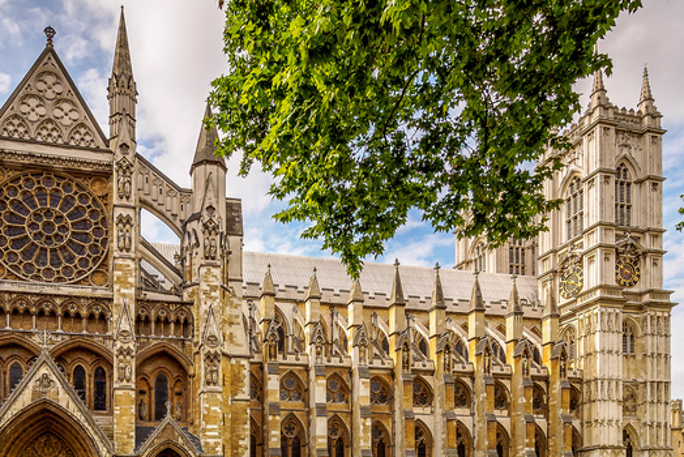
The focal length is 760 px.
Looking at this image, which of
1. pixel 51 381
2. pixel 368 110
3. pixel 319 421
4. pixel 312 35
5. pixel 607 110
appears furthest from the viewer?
pixel 607 110

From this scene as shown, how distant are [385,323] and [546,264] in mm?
15812

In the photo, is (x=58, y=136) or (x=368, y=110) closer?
(x=368, y=110)

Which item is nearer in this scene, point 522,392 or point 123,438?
point 123,438

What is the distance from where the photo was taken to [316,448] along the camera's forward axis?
4287 centimetres

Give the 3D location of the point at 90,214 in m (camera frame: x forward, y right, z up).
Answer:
(32.84, -10.99, 0.60)

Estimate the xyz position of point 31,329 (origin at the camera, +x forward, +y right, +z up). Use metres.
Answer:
(30.07, -12.53, -4.08)

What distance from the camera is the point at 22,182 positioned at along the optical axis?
32042 millimetres

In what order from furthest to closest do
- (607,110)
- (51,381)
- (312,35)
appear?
(607,110) → (51,381) → (312,35)

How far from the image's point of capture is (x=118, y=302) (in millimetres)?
30731

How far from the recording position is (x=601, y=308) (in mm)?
54080

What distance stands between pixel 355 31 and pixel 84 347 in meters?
24.8

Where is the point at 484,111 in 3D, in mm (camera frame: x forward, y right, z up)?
(12370, 2262, 1852)

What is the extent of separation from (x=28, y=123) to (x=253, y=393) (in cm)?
1956

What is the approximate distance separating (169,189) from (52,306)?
727 centimetres

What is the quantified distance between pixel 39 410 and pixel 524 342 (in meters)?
33.0

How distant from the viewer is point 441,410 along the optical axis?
47911 mm

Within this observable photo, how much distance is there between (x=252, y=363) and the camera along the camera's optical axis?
4359 cm

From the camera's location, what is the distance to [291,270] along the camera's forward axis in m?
55.5

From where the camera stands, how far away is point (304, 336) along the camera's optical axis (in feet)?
159

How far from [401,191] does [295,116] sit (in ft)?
8.83

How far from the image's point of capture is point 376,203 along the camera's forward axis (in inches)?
524

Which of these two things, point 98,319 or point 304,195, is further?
point 98,319
